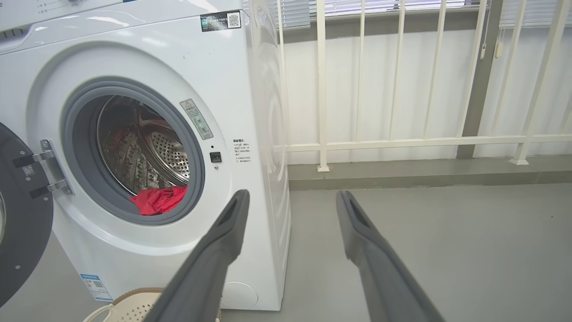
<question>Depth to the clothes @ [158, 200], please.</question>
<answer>Looks like 58.3cm.</answer>
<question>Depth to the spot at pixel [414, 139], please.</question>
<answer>Looks like 130.2cm.</answer>
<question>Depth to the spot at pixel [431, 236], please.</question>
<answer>Looks like 85.3cm.</answer>
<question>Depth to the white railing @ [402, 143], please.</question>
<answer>Looks like 130.2cm.</answer>
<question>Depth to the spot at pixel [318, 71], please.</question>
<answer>Looks like 118.4cm.</answer>
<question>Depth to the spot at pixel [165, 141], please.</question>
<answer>Looks like 85.8cm.</answer>
